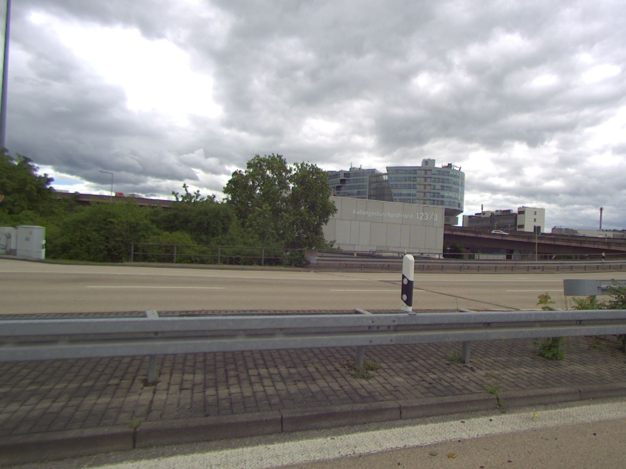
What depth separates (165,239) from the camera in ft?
80.8

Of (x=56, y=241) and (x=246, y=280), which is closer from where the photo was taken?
(x=246, y=280)

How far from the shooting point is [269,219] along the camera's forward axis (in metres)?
54.6

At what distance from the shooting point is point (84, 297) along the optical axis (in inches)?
336

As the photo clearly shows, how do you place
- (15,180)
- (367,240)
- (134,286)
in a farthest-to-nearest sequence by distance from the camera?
(367,240) → (15,180) → (134,286)

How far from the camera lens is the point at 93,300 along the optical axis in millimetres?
8279

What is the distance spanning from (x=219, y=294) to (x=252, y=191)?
154 feet

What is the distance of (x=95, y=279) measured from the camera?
1155 centimetres

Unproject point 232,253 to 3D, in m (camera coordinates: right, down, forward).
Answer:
(-4.68, 1.07, 25.20)

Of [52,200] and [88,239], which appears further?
[52,200]

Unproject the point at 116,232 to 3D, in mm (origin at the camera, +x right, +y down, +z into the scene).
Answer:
(-11410, -100, 25666)

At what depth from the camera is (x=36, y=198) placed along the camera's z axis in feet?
113

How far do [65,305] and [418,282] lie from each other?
33.0ft

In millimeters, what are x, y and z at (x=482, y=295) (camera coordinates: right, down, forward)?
(4648, 1601, 11129)

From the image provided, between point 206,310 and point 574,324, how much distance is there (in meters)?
5.26

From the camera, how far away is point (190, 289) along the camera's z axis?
1025cm

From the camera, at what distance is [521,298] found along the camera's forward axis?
10692 mm

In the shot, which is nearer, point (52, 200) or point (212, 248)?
point (212, 248)

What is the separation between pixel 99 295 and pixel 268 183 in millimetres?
47545

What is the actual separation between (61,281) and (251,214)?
3941 centimetres

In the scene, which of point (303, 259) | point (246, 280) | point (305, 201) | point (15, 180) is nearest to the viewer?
point (246, 280)

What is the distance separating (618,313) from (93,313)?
282 inches

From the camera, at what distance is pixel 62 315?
250 inches
